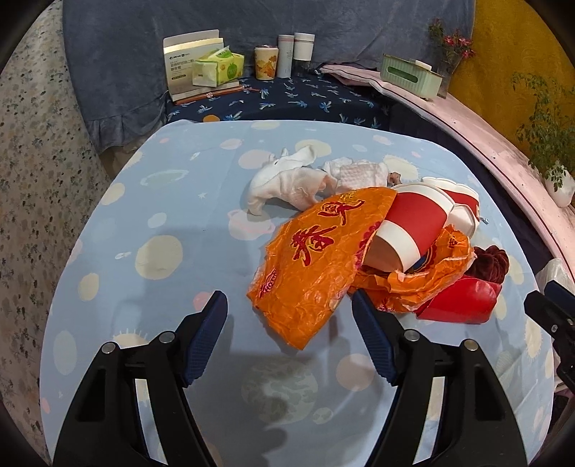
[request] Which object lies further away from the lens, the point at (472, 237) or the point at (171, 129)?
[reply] point at (171, 129)
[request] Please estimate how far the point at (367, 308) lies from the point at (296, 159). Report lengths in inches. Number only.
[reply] 7.3
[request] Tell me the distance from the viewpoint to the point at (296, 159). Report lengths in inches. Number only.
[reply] 9.3
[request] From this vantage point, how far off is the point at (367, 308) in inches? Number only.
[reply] 3.7
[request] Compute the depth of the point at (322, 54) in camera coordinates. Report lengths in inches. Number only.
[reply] 27.5
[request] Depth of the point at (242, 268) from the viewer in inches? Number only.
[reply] 7.1
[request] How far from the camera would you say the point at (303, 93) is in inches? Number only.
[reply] 22.6
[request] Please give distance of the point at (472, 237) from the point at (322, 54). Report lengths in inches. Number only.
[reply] 36.4
